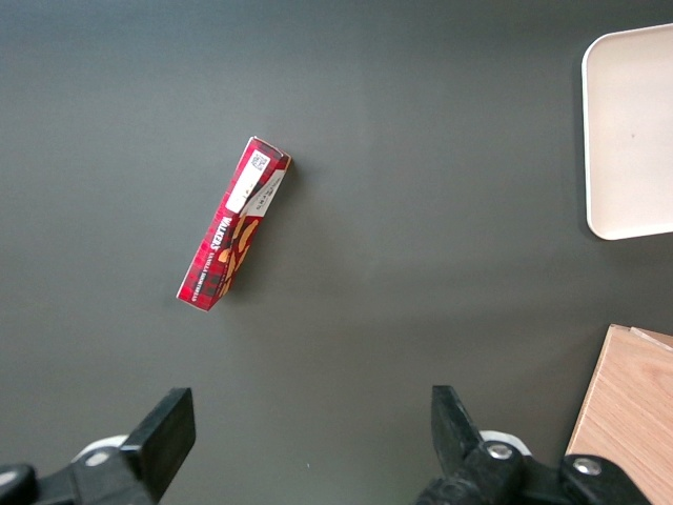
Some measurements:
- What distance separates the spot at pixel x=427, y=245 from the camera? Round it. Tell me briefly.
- 0.57 meters or so.
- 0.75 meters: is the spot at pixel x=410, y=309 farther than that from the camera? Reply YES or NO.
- NO.
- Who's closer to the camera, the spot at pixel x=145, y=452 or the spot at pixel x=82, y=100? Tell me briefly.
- I'd say the spot at pixel x=145, y=452.
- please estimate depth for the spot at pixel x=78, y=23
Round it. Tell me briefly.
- 0.52 meters or so.
